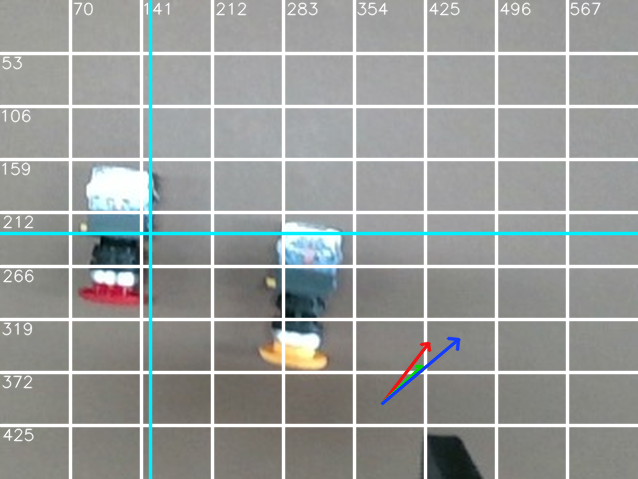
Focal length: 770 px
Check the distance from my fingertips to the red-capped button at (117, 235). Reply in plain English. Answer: About 273mm.
